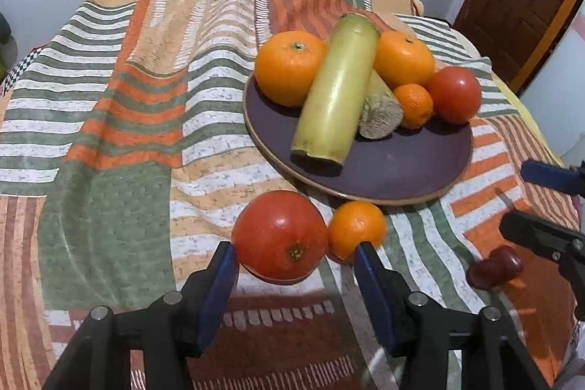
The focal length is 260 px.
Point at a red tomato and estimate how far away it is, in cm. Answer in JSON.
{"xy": [280, 231], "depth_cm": 11.1}
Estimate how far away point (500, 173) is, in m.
0.190
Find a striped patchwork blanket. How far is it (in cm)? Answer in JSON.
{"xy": [119, 161], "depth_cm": 15.7}
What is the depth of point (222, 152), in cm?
17.1
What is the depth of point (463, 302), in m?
0.124
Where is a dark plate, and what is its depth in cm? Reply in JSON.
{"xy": [411, 165], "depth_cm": 18.1}
